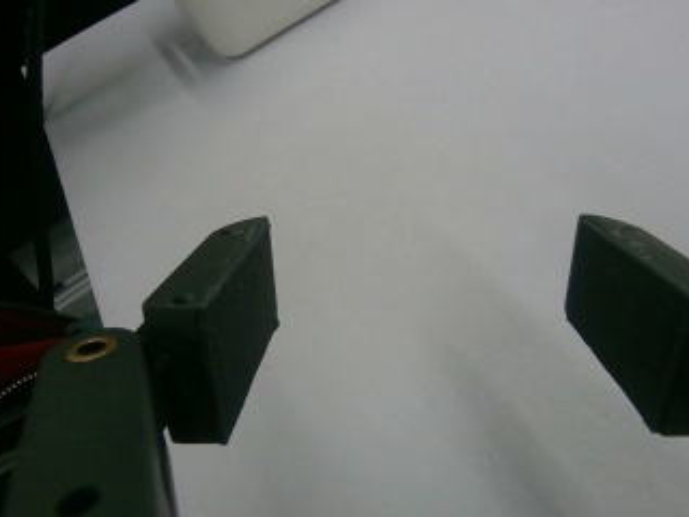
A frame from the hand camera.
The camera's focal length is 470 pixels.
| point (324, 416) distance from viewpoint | 0.176 metres. |
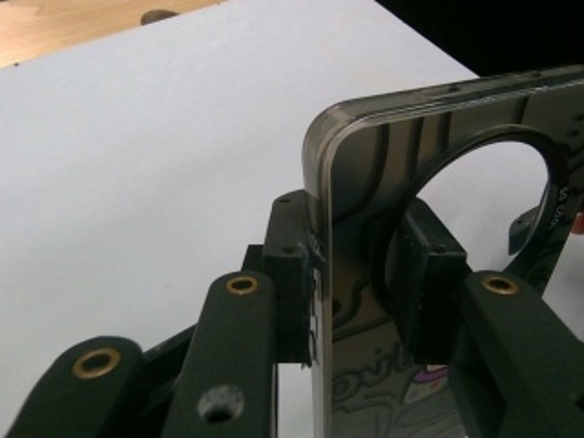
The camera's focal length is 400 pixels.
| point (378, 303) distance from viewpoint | 0.094 metres. |
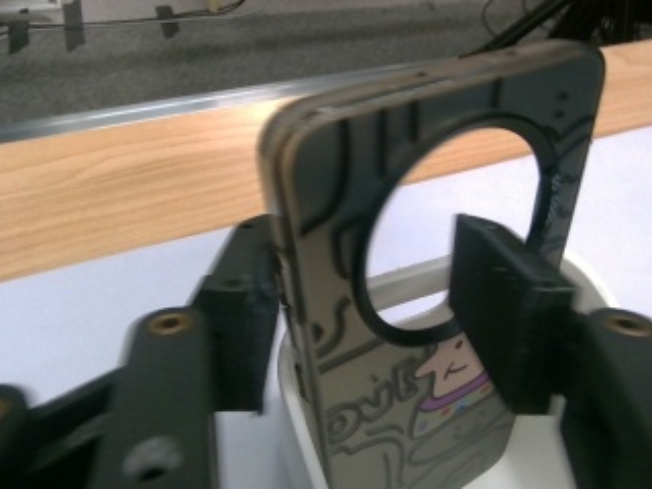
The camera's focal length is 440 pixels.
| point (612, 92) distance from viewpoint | 0.371 metres. |
